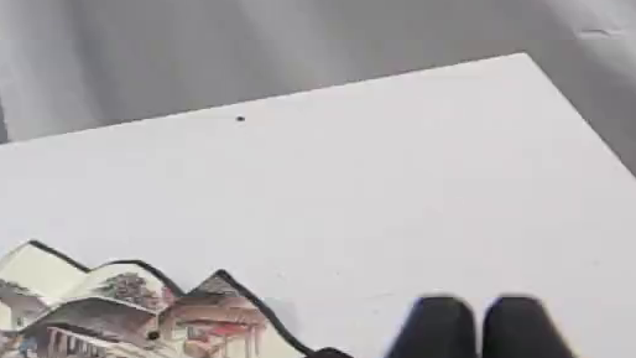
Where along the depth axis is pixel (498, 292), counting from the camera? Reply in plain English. From the viewpoint of this photo, pixel (498, 292) is 0.483 m away.
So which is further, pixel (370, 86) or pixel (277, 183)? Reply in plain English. Given pixel (370, 86) and pixel (277, 183), the farther one from the lens is pixel (370, 86).
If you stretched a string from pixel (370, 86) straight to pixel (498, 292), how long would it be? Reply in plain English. Pixel (370, 86) and pixel (498, 292) sit about 0.236 m from each other.
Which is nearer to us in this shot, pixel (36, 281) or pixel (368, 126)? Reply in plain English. Of pixel (36, 281) and pixel (368, 126), nearest the camera position is pixel (36, 281).
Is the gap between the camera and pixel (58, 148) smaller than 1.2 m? yes
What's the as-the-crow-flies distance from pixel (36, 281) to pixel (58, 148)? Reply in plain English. As the crow flies, pixel (36, 281) to pixel (58, 148) is 0.155 m.
